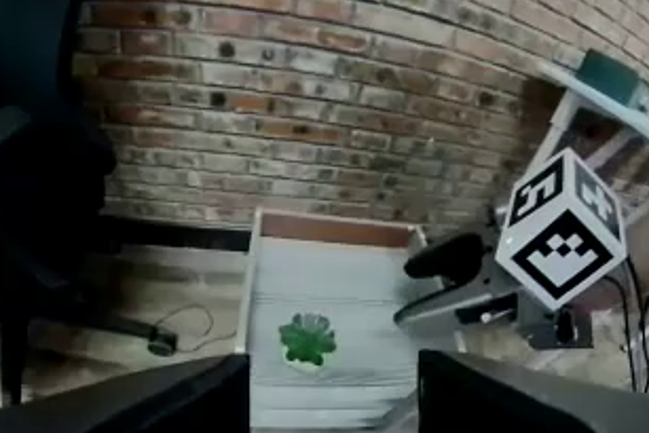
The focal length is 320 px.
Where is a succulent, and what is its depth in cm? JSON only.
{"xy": [309, 341], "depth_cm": 38.8}
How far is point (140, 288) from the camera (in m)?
0.800
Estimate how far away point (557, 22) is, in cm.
66.6
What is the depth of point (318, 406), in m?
0.514
